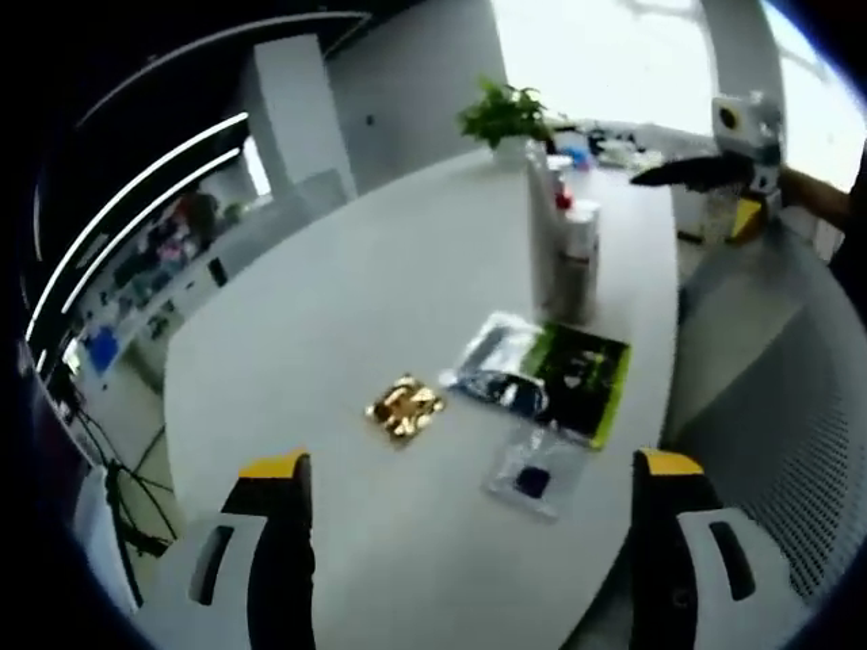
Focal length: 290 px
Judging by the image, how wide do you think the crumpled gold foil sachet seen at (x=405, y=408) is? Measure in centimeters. approximately 5.8 cm
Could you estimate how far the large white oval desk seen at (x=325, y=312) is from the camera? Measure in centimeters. approximately 42.4 cm
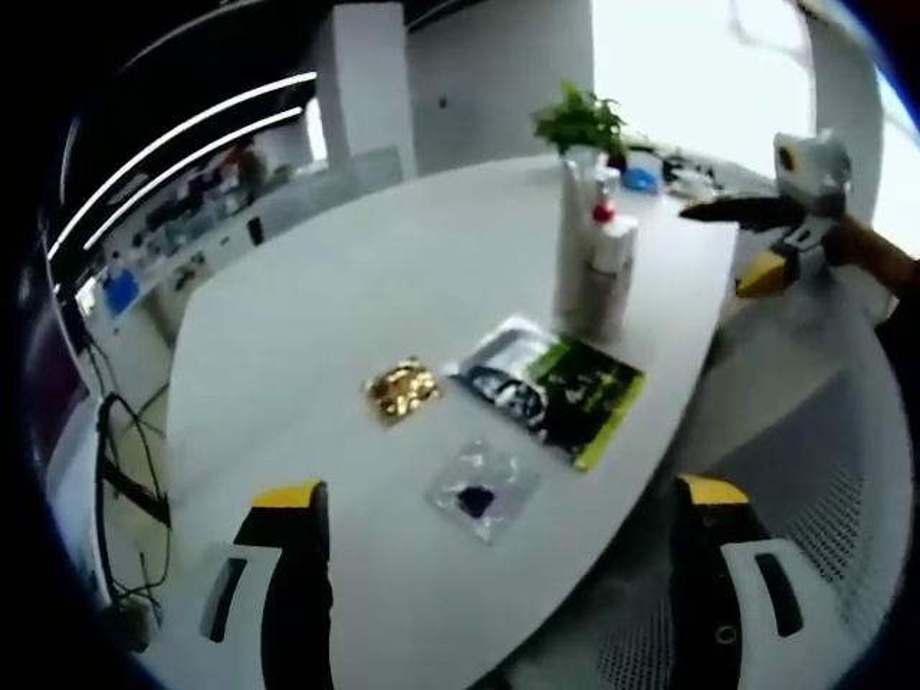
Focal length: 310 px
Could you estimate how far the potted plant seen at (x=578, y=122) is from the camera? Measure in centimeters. approximately 79.2 cm
